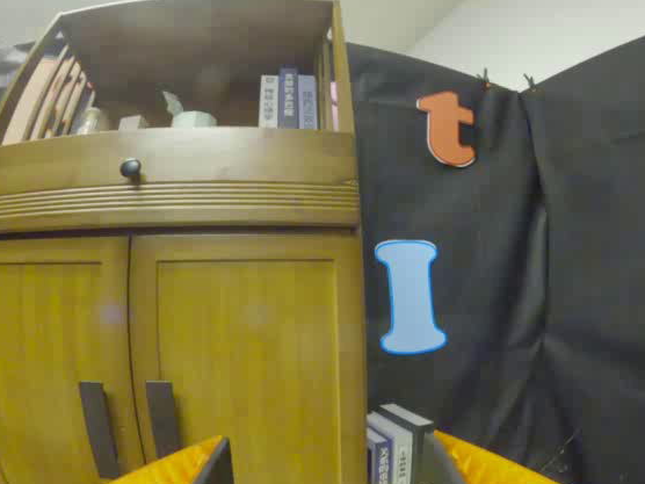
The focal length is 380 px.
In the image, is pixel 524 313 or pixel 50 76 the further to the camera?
pixel 524 313

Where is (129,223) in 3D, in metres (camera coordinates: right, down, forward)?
(-0.224, -0.030, 0.390)

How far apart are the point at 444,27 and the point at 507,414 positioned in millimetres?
2326

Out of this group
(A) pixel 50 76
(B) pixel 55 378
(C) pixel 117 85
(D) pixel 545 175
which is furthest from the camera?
(D) pixel 545 175

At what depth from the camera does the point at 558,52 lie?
3.536 ft

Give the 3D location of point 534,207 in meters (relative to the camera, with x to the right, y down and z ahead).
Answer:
(0.644, -0.139, 1.000)

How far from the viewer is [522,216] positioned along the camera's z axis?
0.979m

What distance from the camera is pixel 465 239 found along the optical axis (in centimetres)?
93.9

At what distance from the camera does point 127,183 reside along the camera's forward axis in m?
0.401

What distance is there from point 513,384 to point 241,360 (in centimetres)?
85.8

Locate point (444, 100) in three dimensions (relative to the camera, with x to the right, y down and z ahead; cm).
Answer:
(37.7, -51.4, 104.5)

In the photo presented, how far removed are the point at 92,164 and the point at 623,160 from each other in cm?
118.0

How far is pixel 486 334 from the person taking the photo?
89.4cm

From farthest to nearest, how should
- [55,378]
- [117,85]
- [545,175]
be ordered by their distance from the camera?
[545,175] → [117,85] → [55,378]

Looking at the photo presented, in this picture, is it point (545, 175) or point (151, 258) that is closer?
point (151, 258)

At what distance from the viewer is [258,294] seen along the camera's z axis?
1.382 ft

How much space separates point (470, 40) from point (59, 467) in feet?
7.742

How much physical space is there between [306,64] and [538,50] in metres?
1.127

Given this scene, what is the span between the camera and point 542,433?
78.2 centimetres

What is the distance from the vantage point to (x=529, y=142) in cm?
106.5

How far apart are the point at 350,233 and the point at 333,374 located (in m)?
0.198

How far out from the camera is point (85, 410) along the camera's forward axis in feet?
1.077
